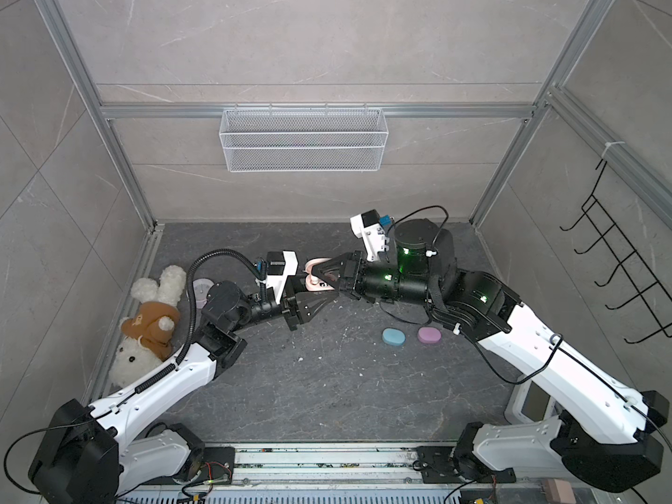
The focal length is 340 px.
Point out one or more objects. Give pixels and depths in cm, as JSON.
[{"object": "slotted cable duct rail", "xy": [328, 479], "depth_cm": 74.1}, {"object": "pink block beside rail", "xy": [556, 491], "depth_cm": 70.1}]
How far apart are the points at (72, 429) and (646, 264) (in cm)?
99.8
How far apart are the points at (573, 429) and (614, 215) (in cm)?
52.2
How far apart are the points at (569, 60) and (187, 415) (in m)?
1.27
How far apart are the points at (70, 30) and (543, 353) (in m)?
1.11
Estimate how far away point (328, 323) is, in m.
0.98
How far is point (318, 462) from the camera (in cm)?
76.3
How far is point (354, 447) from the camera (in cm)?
78.5
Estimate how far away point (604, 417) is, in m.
0.39
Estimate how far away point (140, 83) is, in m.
0.90
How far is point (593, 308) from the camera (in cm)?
80.7
